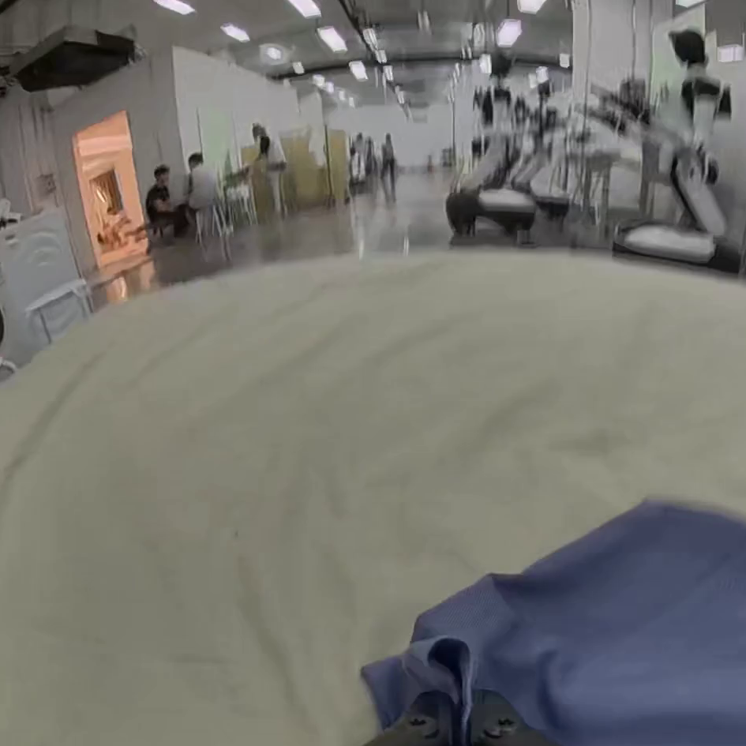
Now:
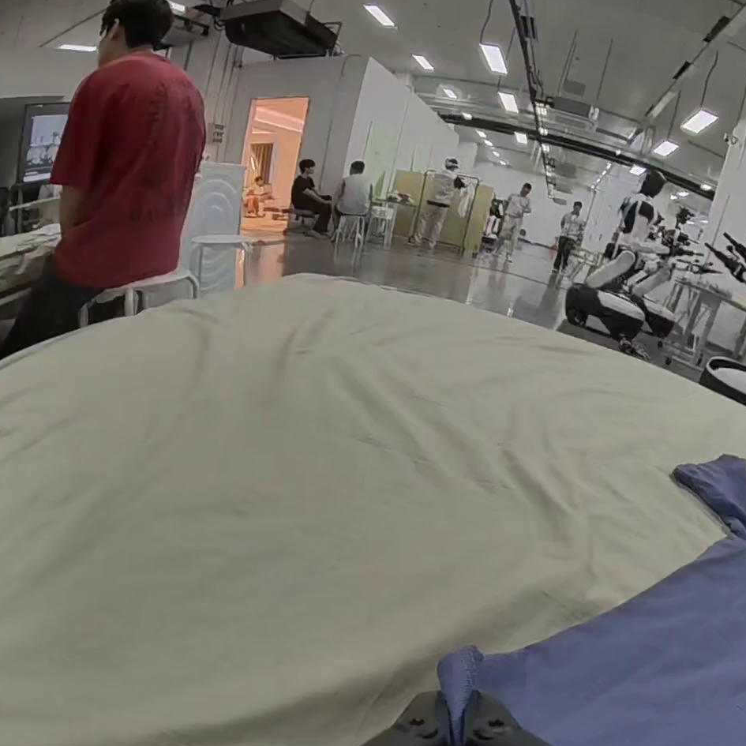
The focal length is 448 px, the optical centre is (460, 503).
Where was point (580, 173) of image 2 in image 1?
[431, 84]
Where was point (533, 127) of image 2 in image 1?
[367, 55]
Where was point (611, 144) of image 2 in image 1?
[453, 48]
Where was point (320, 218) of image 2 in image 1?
[176, 223]
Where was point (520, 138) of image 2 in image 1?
[358, 70]
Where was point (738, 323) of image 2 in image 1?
[635, 181]
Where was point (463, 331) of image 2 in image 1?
[267, 301]
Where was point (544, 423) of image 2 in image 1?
[348, 424]
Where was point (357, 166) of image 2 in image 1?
[195, 159]
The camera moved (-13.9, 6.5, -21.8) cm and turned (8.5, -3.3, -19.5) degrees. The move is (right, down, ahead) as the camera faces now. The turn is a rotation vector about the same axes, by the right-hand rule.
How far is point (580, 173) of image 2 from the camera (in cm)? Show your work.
Match in image 1: (431, 84)
Lens distortion: too large to triangulate
Depth by eye ≈ 586.5 cm
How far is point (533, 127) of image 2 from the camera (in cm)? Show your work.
Match in image 1: (367, 55)
Lens distortion: too large to triangulate
Depth by eye ≈ 562.1 cm
